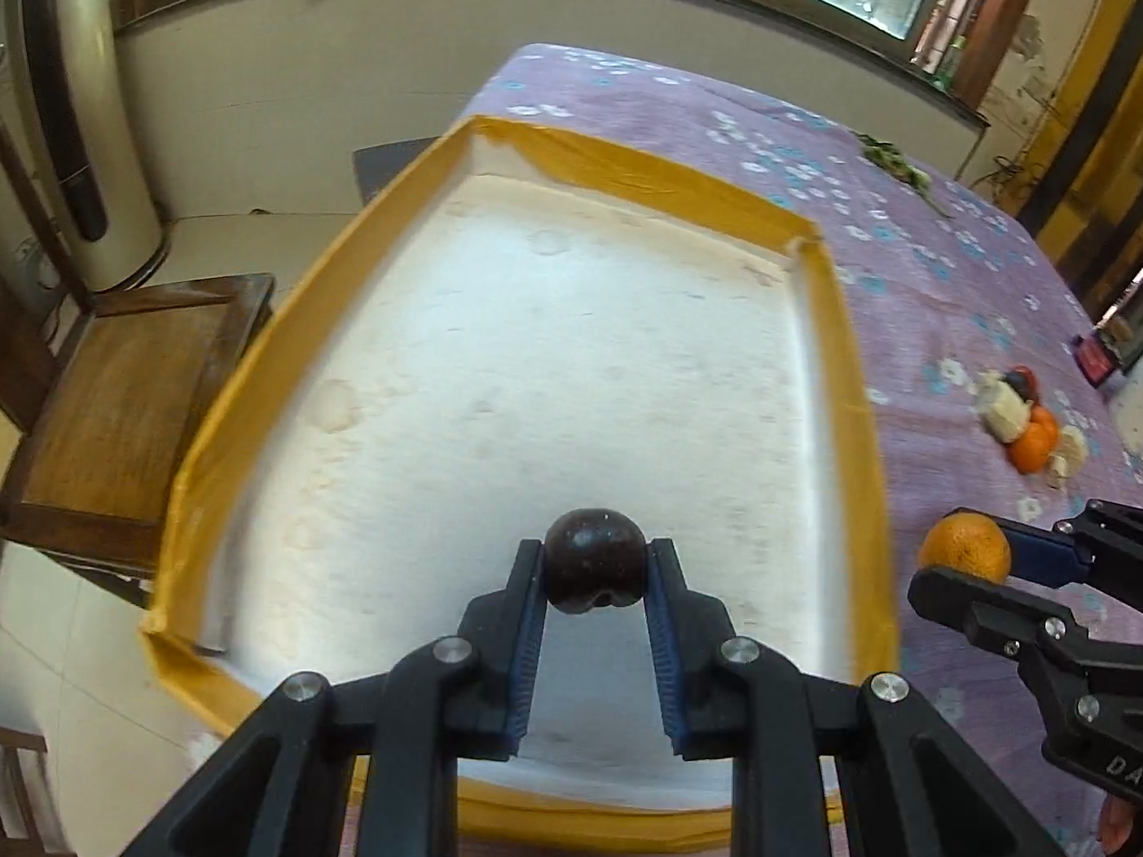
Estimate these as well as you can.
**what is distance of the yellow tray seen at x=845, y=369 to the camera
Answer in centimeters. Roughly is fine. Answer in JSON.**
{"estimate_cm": 22}

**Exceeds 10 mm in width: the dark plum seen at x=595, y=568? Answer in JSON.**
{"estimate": true}

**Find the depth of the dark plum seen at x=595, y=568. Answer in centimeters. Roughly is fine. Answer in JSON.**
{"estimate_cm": 11}

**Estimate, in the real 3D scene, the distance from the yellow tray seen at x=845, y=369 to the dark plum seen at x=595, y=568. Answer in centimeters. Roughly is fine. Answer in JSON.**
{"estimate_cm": 17}

